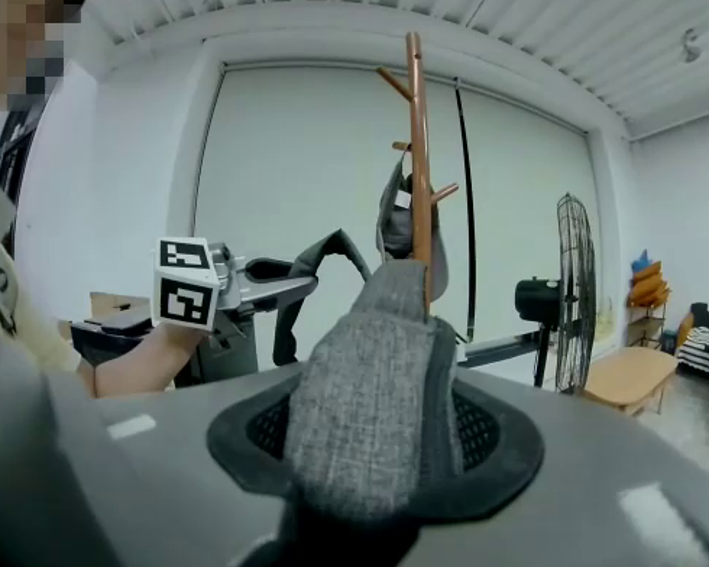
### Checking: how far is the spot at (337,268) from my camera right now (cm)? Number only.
125.5

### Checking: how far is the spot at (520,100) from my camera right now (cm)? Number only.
118.1

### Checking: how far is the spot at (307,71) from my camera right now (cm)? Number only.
109.5

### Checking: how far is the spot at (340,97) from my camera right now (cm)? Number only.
113.7

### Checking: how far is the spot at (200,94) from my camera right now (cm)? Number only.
88.7

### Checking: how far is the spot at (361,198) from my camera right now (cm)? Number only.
121.7

